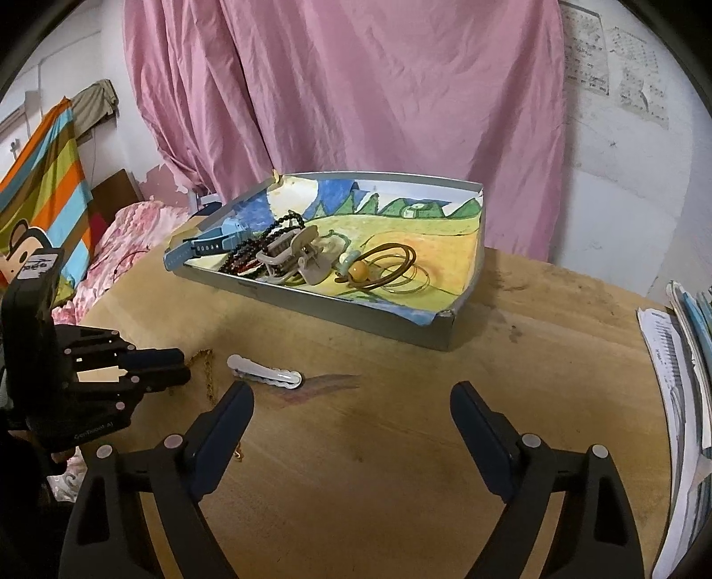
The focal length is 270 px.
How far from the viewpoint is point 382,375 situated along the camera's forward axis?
17.5 cm

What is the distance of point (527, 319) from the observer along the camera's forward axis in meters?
0.186

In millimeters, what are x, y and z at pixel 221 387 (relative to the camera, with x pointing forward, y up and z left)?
(184, -58, 98)

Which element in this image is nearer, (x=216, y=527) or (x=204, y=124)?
(x=216, y=527)

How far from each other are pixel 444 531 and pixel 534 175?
0.767m

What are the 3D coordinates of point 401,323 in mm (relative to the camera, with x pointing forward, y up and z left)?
(170, -8, -31)

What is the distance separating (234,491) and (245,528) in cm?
2.5

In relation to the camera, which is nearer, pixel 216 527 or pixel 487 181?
pixel 216 527

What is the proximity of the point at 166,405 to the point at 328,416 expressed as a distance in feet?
0.453

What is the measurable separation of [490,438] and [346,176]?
39.8 cm

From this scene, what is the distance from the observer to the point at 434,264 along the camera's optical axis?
240mm

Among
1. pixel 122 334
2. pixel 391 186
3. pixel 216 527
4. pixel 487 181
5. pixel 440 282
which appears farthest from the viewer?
pixel 487 181

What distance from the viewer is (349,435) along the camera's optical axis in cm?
14.9

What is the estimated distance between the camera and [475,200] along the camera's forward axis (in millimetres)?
281

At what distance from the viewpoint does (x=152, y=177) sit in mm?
1587

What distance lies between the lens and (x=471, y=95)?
1.546ft

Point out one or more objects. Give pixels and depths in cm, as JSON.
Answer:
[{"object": "pink curtain", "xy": [356, 89], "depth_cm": 61.1}, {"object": "tray", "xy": [356, 321], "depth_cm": 19.3}, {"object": "pink floral bedspread", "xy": [125, 236], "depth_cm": 139.4}, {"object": "hair clip", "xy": [267, 373], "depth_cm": 18.1}]

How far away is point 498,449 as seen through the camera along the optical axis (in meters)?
0.066
